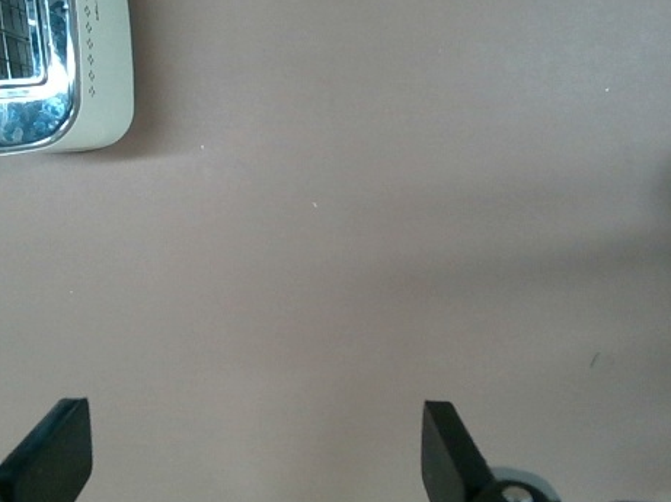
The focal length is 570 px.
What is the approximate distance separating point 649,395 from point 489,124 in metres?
0.371

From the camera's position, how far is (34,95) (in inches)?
16.58

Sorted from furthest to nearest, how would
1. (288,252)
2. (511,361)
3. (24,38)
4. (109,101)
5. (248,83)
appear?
1. (511,361)
2. (288,252)
3. (248,83)
4. (109,101)
5. (24,38)

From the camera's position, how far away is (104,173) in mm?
604

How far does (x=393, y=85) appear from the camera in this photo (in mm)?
606

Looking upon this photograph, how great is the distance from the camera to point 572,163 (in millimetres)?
636

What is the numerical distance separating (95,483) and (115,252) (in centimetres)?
28.8

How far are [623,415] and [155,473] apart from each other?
1.837 feet

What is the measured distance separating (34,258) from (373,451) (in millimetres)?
455

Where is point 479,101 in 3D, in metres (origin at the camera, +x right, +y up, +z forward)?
(0.155, 0.163, 0.616)

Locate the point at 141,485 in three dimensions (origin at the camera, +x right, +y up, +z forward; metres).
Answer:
(-0.235, -0.283, 0.678)

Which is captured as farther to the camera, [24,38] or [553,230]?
[553,230]

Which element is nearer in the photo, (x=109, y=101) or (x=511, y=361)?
(x=109, y=101)

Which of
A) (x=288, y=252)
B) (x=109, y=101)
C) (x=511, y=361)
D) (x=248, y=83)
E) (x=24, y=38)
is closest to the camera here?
(x=24, y=38)

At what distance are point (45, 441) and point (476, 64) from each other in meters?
0.584

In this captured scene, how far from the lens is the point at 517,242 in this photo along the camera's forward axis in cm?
64.9

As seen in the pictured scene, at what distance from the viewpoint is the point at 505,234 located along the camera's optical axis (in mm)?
646

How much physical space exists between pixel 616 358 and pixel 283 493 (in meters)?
0.423

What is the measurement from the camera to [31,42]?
416mm

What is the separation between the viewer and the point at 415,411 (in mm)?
680

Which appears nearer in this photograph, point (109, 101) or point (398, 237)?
point (109, 101)

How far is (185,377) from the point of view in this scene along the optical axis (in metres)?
0.655

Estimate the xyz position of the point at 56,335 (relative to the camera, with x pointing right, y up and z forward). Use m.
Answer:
(-0.325, -0.098, 0.636)
